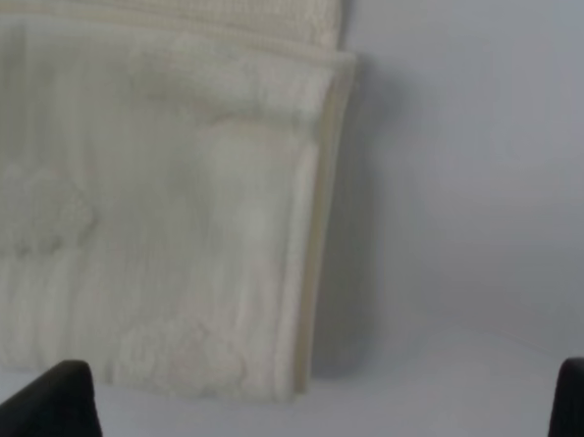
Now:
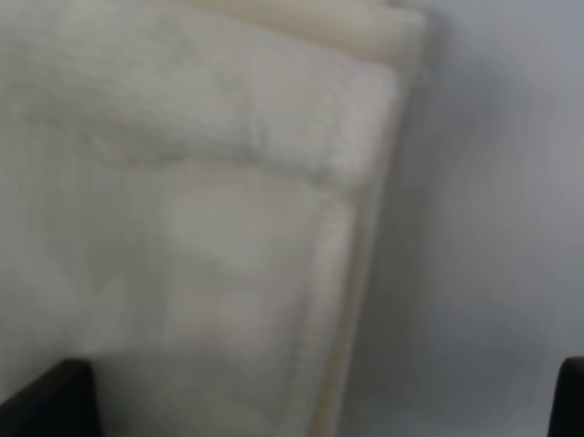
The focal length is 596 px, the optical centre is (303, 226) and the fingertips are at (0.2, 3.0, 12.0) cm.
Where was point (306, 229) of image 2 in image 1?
[289, 158]
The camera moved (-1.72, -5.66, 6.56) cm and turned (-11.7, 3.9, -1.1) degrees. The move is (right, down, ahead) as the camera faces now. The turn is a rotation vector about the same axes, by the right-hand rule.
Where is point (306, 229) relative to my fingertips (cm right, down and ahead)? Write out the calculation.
In image 1: (289, 158)
Lens distortion: small
Corrected for the turn = (289, 158) rotated by (11.7, -3.9, 1.1) degrees = (249, 29)
Disparity in y = 29 − 229 = -200 px
Pixels from centre = 29 − 226 = -197 px
Depth = (focal length × move down − pixels from centre × move ahead) ÷ disparity = (596 × (-5.66) − (-197) × 6.56) ÷ (-200) = (-3373.36 − (-1292.32)) ÷ (-200) = -2081.04 ÷ (-200) = 10.4 cm
Right of the camera = (x − centre x) × depth ÷ focal length = (306 − 303) × 10.4 ÷ 596 = 0.1 cm
Down from the camera = (y − centre y) × depth ÷ focal length = (229 − 226) × 10.4 ÷ 596 = 0.1 cm
Offset = (right, down, depth) − fingertips = (0.1, 0.1, 10.4) − (0.2, 3.0, 12.0) = (-0.1, -2.9, -1.6) cm
Would the fingertips close on that exact spot? no
